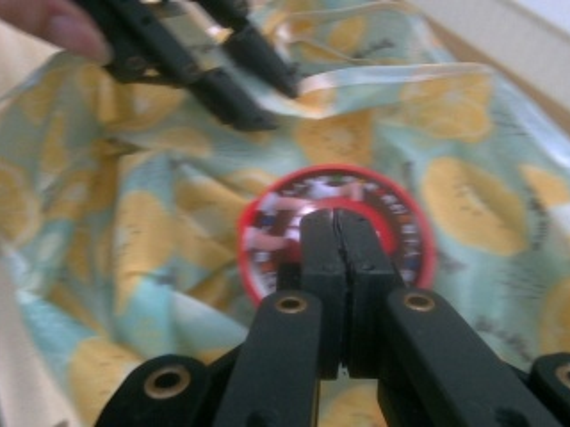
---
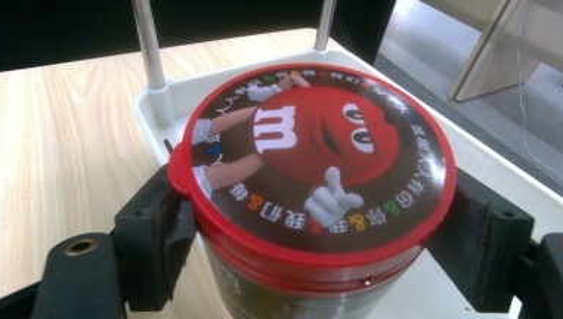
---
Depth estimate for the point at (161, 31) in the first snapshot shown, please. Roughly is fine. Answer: 154 millimetres
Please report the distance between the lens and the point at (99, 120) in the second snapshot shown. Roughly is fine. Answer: 325 millimetres
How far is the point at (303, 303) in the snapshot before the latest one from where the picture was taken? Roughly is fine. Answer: 68 millimetres
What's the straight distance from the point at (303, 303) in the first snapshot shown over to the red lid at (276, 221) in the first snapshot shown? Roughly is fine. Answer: 59 millimetres
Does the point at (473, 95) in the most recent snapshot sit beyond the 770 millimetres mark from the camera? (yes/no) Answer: Yes
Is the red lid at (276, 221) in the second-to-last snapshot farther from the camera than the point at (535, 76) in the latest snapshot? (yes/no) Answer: No
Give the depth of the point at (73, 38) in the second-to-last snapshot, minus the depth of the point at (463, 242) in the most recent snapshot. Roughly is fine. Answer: 65 millimetres
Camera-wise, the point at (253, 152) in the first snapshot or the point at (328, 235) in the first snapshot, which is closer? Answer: The point at (328, 235) in the first snapshot
